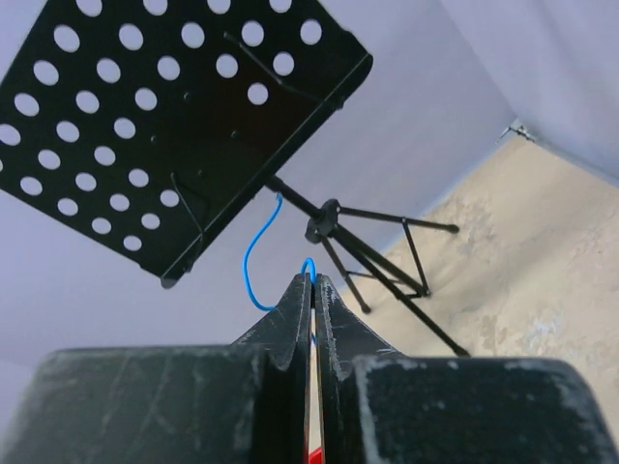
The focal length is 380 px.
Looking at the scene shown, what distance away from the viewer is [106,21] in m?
0.360

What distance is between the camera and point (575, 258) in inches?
22.37

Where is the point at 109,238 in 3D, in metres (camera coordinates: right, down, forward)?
(-0.269, 0.000, 0.490)

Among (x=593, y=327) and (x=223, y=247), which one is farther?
(x=223, y=247)

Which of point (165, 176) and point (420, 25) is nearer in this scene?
point (165, 176)

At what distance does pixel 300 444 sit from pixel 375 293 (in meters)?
0.786

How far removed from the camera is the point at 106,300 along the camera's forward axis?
870 mm

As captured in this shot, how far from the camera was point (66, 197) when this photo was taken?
45.2cm

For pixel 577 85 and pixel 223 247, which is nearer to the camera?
pixel 577 85

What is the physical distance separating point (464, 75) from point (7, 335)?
1.148 metres

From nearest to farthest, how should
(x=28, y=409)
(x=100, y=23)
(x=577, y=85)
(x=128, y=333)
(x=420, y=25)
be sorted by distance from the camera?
(x=28, y=409)
(x=100, y=23)
(x=577, y=85)
(x=420, y=25)
(x=128, y=333)

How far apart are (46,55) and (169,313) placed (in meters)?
0.673

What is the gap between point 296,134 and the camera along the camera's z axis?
0.443 m

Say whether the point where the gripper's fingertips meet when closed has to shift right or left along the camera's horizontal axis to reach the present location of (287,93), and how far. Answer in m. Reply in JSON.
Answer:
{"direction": "left", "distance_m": 0.031}

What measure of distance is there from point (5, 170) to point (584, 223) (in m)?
0.785

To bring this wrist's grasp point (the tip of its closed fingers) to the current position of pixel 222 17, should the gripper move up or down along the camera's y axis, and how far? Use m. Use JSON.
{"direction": "up", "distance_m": 0.237}

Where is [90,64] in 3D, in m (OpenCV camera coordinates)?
(-0.228, -0.175, 0.378)

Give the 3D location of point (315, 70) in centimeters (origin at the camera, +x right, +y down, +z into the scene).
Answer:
(-0.2, -18.3, 41.3)

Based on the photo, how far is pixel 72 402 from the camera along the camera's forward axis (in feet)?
0.101

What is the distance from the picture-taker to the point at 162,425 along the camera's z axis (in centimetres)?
3.0

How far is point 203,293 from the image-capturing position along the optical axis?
910 mm

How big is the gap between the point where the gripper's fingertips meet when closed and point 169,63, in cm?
34.5

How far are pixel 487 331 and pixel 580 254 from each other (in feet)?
0.591

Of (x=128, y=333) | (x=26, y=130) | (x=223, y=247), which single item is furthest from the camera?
(x=128, y=333)

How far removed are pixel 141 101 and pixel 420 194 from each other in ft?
2.040

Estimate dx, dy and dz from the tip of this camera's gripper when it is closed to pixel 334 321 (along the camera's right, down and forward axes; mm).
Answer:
(6, 3, -54)

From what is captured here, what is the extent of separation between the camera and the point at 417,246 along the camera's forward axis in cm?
82.0
